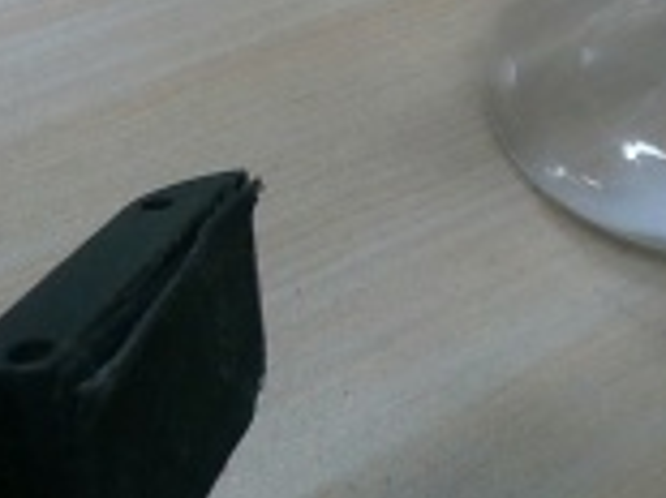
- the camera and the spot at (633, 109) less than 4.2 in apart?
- No.
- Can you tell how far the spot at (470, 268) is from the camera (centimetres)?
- Somewhere near 15.7 cm.
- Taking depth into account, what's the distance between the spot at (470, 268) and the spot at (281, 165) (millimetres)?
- Straight line: 38 mm.
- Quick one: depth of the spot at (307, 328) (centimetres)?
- Looks like 15.3 cm.
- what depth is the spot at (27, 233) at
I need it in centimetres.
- It's about 16.5 cm away.
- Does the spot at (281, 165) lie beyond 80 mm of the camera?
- Yes.
